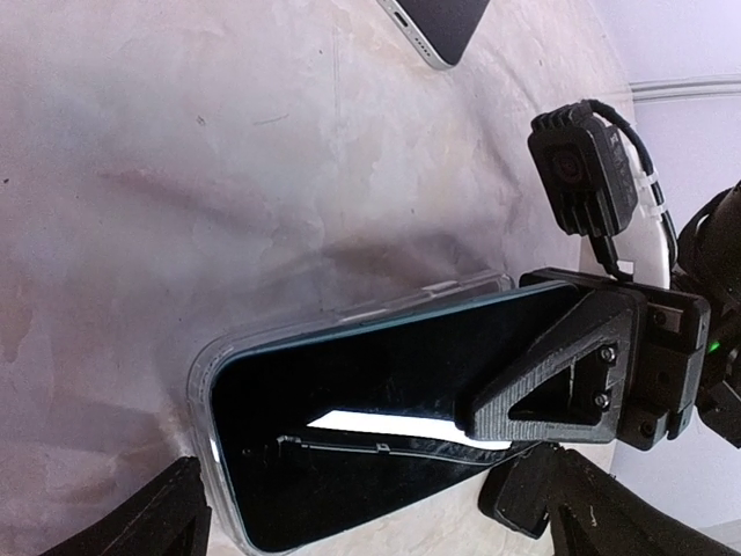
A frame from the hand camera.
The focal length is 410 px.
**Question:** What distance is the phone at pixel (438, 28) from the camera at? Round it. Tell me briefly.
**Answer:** 16 cm from the camera.

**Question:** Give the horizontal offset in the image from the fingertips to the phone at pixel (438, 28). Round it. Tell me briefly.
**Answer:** 3 cm right to line up with the phone at pixel (438, 28).

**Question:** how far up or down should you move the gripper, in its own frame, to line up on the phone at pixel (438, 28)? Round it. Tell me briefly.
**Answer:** Estimate: 12 cm up.

